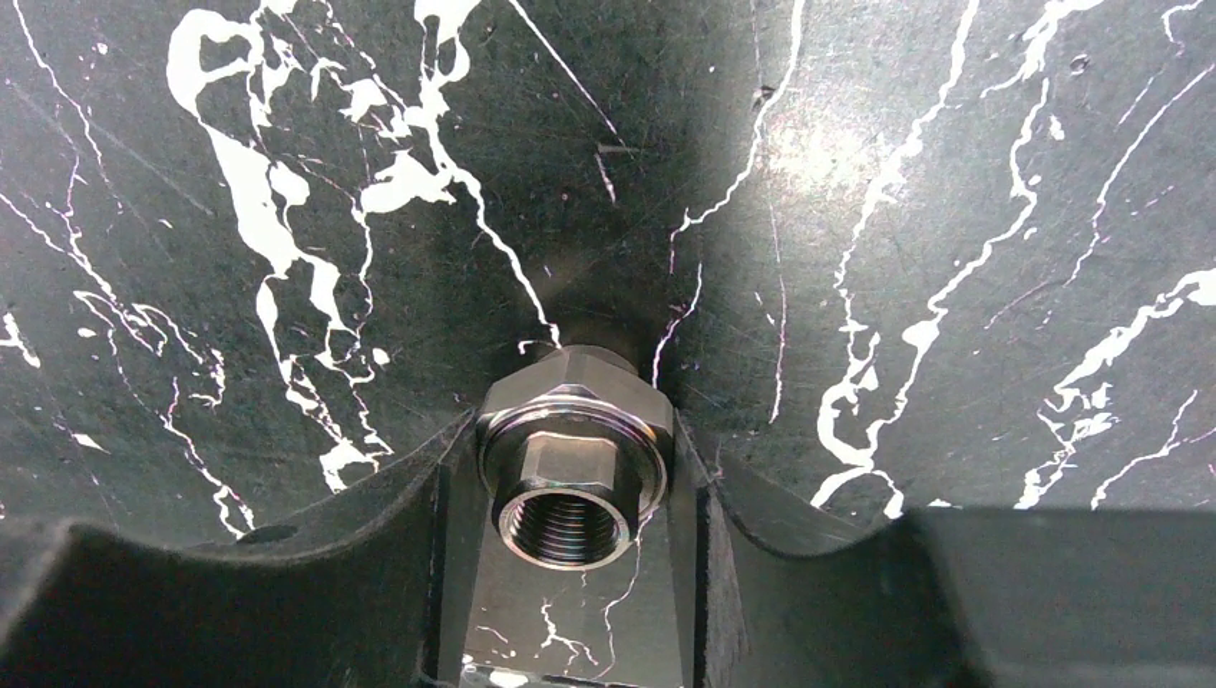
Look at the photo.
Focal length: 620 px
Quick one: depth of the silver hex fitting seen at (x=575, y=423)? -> The camera is 119 mm from the silver hex fitting seen at (x=575, y=423).
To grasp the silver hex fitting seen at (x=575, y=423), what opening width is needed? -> Best guess: 37 mm.
